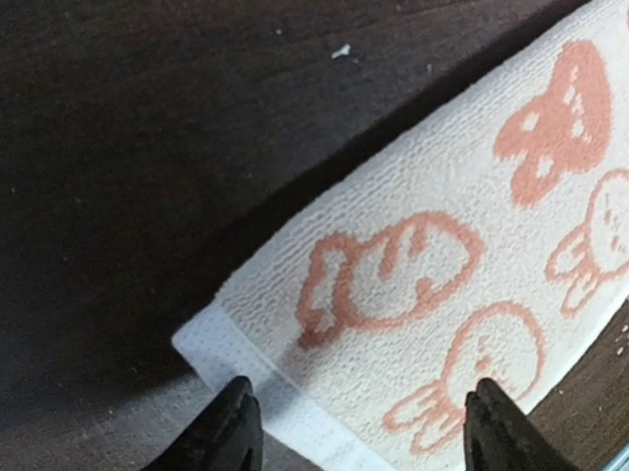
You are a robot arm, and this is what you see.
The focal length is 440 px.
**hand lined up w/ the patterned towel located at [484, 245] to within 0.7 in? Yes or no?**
No

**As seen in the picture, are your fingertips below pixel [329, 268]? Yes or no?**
Yes

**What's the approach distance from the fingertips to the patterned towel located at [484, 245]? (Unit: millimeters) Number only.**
49

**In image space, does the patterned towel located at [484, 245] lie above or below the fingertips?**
Above

